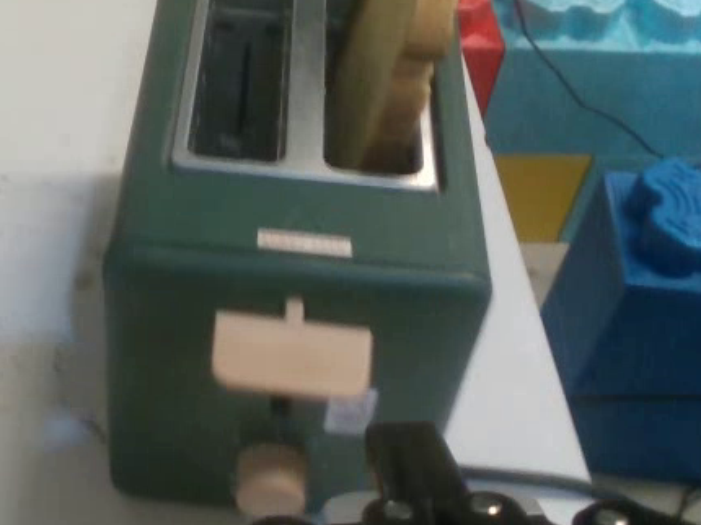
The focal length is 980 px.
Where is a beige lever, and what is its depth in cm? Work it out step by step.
Position in the image: (271, 356)
Opposite edges: (213, 339), (371, 355)
Apparent span = √((371 − 213)² + (355 − 339)²) = 159 px
Actual span ≈ 4.9 cm
Distance from the camera = focal length × actual span / apparent span = 980 × 4.9 / 159 = 30.2 cm
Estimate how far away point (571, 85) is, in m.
1.11
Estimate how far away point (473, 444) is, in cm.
45.6
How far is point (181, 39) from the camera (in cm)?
38.3
